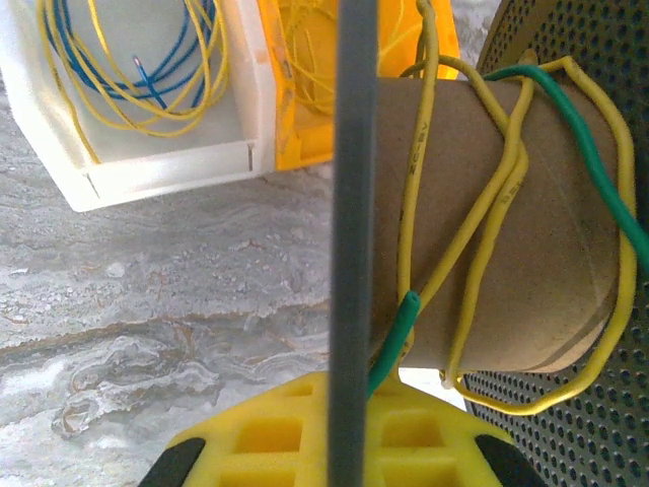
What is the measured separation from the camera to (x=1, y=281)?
9.49 inches

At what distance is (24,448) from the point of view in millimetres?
248

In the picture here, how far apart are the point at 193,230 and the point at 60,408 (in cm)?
14.1

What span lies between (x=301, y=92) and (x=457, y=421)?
0.851 feet

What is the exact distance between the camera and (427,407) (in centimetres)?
7.2

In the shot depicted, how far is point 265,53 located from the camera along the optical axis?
0.687 ft

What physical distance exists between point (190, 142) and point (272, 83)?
0.250ft

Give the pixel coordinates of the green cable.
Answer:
(593,172)

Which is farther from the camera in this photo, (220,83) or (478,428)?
(220,83)

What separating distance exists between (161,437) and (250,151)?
0.205 meters

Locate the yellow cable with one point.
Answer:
(411, 183)

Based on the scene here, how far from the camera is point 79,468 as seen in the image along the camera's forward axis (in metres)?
0.258

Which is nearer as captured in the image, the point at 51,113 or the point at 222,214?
the point at 51,113

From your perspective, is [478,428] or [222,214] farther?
[222,214]

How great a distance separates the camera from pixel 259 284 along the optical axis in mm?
293

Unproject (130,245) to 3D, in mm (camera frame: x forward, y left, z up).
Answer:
(264, 133, -1)

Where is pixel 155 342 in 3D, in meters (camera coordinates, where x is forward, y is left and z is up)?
(0.271, 0.119, -0.067)

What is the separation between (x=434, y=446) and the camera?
0.065 metres

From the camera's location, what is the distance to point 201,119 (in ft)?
0.839
